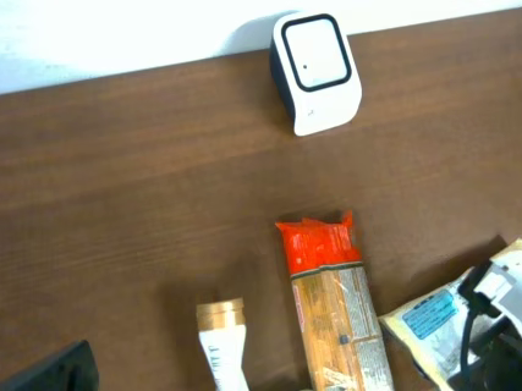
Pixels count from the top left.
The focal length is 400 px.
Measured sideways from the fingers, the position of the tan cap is 3 inches left.
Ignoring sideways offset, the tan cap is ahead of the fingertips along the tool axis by 9 inches.
